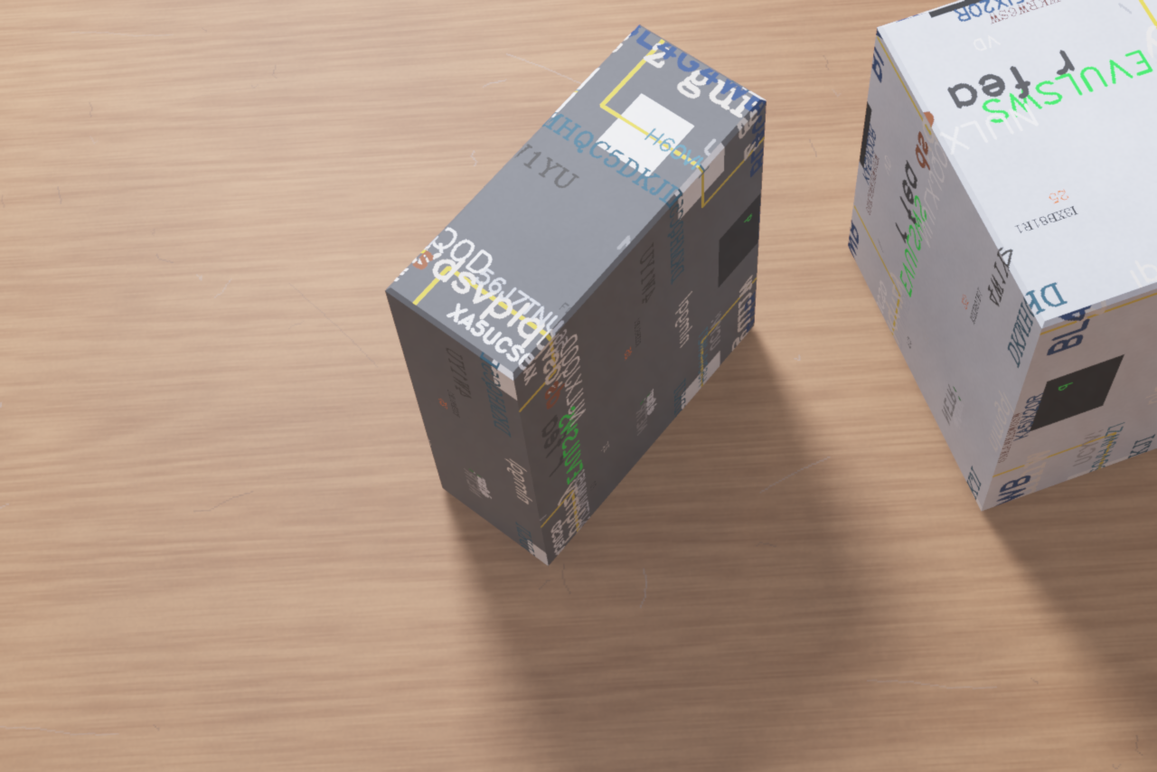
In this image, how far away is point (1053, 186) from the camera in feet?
1.079

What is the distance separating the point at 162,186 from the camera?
43.4 cm

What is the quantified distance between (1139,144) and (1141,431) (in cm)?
7.0

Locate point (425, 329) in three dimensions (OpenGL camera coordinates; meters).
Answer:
(-0.026, 0.010, -0.323)

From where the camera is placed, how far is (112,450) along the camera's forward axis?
0.403m

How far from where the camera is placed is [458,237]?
0.325 m

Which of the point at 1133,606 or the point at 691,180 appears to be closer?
the point at 691,180

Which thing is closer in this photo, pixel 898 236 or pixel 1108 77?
pixel 1108 77

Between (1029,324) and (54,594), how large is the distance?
0.668ft

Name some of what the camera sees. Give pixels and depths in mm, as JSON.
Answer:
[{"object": "box", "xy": [587, 290], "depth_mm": 318}]

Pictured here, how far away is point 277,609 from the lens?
1.261 ft

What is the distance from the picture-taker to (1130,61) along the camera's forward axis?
340mm

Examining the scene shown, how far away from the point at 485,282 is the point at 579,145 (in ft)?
0.104

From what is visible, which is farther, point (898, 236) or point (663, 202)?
point (898, 236)

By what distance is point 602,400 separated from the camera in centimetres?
35.4

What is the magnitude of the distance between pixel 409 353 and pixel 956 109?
107 mm

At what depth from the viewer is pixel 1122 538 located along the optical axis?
381 millimetres

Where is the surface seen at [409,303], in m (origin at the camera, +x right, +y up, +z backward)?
(-0.029, 0.014, -0.320)
